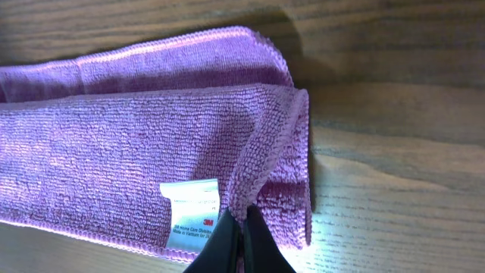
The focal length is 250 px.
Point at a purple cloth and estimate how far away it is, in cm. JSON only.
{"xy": [186, 112], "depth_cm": 13.6}
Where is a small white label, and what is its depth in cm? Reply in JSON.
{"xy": [192, 196], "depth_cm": 13.6}
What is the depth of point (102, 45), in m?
0.160
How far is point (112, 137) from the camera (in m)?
0.151
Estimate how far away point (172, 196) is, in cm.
14.1
